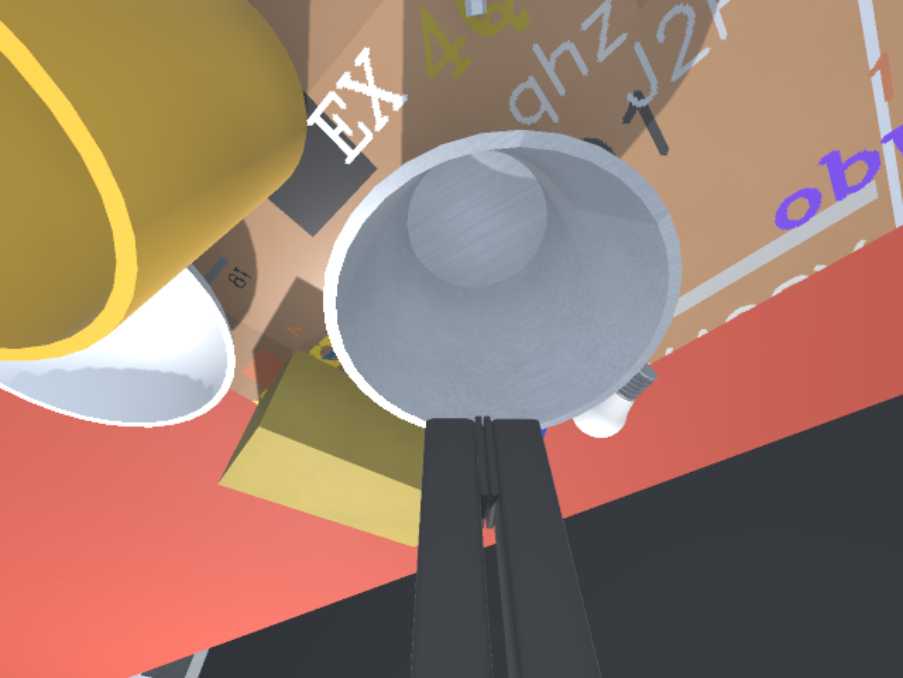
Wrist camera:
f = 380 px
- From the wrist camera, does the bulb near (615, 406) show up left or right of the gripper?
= right
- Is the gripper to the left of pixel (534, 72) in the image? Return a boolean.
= True
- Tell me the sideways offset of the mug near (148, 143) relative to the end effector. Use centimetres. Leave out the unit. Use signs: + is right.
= -5.6
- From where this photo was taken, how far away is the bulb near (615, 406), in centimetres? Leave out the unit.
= 19.6
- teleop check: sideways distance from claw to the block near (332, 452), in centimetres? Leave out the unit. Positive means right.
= -6.1
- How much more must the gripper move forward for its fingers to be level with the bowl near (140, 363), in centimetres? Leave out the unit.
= 7.5
